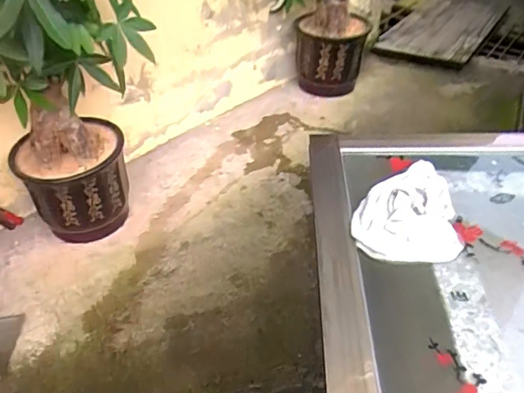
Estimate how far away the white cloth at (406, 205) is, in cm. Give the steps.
Edges: (351, 216), (456, 215)
Real span ≈ 15.0 cm
Span in pixels = √((456 - 351)² + (216 - 215)²) = 105 px
Focal length ≈ 490 px
Depth = focal length × real span / span in pixels = 490 × 15.0 / 105 = 70.0 cm
